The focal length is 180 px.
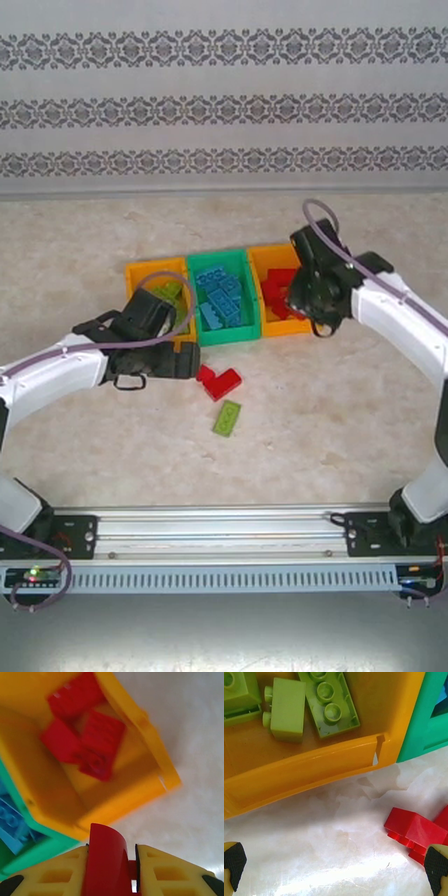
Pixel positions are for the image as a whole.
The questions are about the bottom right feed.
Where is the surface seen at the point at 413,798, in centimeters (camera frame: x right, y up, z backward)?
(6.9, -1.3, -16.4)

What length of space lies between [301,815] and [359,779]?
2.16 inches

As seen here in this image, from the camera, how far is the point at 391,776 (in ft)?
0.52

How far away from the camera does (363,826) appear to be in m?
0.15

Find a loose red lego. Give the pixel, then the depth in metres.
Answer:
(433, 828), 0.132 metres

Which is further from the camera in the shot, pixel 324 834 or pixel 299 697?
pixel 324 834

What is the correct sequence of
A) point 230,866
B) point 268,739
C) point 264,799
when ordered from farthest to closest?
point 268,739 > point 264,799 > point 230,866

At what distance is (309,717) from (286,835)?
92mm

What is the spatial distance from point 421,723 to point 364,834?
0.10m

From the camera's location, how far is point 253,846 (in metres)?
0.14

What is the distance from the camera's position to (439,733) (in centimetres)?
12.3

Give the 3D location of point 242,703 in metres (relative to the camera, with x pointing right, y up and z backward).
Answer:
(-0.058, 0.050, -0.112)

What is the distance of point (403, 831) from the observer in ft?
0.43

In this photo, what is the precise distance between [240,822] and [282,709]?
0.09 meters

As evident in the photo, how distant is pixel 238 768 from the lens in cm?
13.1

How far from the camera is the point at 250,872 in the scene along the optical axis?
13.6 cm

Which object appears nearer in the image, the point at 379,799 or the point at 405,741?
the point at 405,741

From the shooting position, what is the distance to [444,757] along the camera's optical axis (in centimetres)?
17.0
